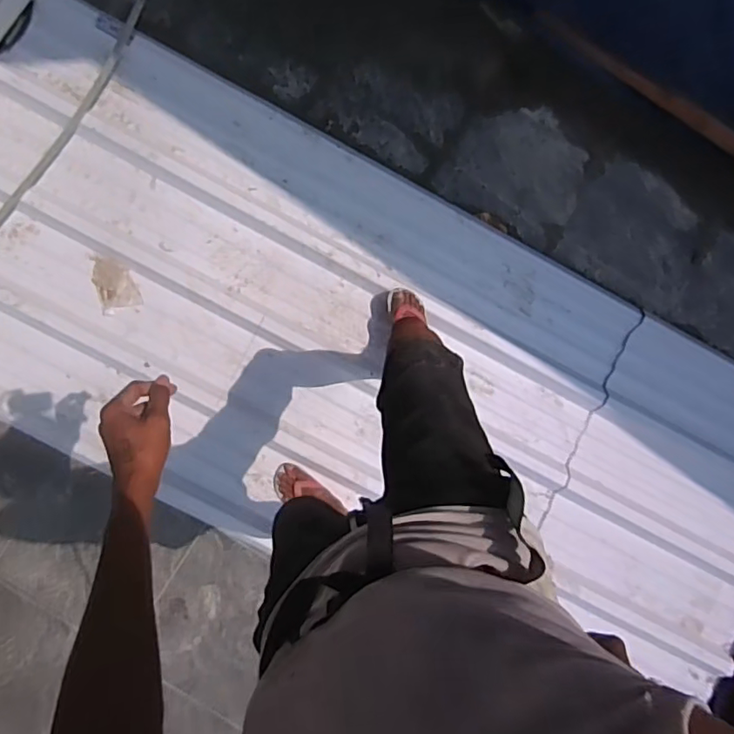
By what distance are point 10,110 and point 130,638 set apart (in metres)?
1.400

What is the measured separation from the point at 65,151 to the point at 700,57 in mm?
1580

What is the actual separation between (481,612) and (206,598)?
47.41 inches

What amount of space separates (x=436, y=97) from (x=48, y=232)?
107.5 centimetres

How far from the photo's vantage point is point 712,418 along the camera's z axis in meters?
1.614

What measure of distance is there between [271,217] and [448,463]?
954 millimetres

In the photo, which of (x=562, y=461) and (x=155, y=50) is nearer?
(x=155, y=50)

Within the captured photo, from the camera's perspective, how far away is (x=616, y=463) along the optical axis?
1572mm

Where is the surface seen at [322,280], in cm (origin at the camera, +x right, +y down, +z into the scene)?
(-12.4, -23.1, 142.7)

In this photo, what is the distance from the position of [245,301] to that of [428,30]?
35.22 inches

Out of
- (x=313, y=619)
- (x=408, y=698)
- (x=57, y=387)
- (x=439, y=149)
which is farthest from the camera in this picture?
(x=439, y=149)

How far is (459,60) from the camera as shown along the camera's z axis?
146.5cm

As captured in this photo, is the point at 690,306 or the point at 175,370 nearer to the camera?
the point at 175,370

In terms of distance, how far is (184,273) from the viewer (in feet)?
4.472

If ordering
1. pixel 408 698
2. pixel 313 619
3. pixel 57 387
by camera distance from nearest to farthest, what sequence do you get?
pixel 408 698, pixel 313 619, pixel 57 387

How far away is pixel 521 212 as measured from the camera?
1.508m

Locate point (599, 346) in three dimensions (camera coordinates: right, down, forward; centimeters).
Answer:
(62.1, -6.2, 155.5)

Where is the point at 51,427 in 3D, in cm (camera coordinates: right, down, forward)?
(-78.6, 14.7, 131.7)

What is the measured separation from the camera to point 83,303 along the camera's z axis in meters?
1.330

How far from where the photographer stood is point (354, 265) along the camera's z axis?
4.686 ft

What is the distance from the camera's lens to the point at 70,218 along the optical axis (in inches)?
51.74

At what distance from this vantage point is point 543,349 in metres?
1.532
